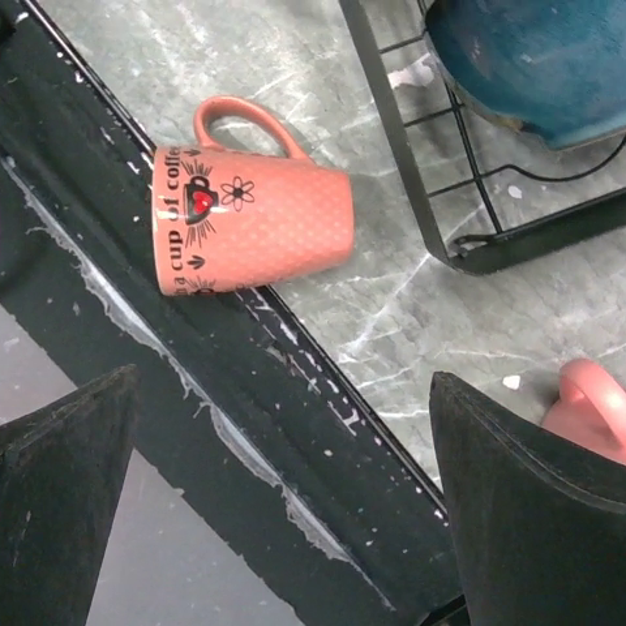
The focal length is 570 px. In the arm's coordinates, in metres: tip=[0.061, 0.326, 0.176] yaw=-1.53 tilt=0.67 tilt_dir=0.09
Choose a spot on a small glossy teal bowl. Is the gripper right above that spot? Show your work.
Small glossy teal bowl: at (571, 68)
Going straight down, the gripper lands at: (308, 283)
Error right in the image: about 0.091 m
Error up in the image: about 0.088 m
Image right, in the arm's axes = (cos(yaw), sin(yaw)) = (cos(-1.53), sin(-1.53)) = (0.041, -0.999)
Image up, in the arm's axes = (-sin(yaw), cos(yaw)) = (0.999, 0.041)
Move = error right * image right + error up * image up = 0.091 * (0.041, -0.999) + 0.088 * (0.999, 0.041) = (0.092, -0.087) m
Target = tip + move = (0.061, 0.326) + (0.092, -0.087) = (0.153, 0.239) m
Length of the move = sqrt(0.092^2 + (-0.087)^2) = 0.127 m
Lined up (within 0.02 m)? 0.127 >= 0.02, so no
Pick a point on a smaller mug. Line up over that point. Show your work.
Smaller mug: at (253, 211)
Going straight down, the gripper lands at: (308, 283)
Error right in the image: about -0.020 m
Error up in the image: about 0.041 m
Image right, in the arm's axes = (cos(yaw), sin(yaw)) = (cos(-1.53), sin(-1.53)) = (0.041, -0.999)
Image up, in the arm's axes = (-sin(yaw), cos(yaw)) = (0.999, 0.041)
Move = error right * image right + error up * image up = -0.020 * (0.041, -0.999) + 0.041 * (0.999, 0.041) = (0.040, 0.022) m
Target = tip + move = (0.061, 0.326) + (0.040, 0.022) = (0.101, 0.348) m
Length of the move = sqrt(0.040^2 + 0.022^2) = 0.046 m
Lined up before the move (within 0.02 m)? 0.046 >= 0.02, so no
